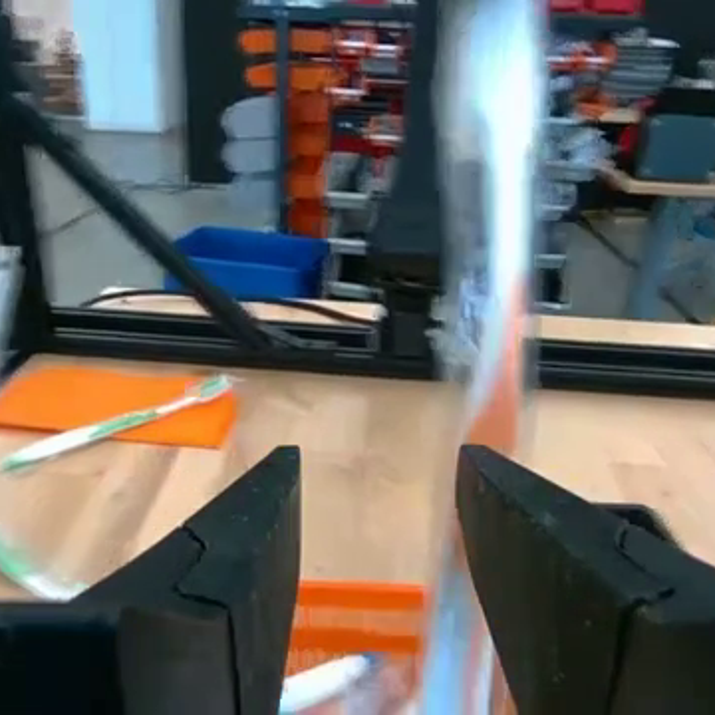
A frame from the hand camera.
<question>If a perception system reported the toothbrush at (213,388)'s side relative to the gripper in the camera view without error, which side would it report, right or left?</question>
<answer>left</answer>
<question>From the camera's view, to which side is the toothbrush at (213,388) displaced from the gripper, left or right?</question>
<answer>left</answer>
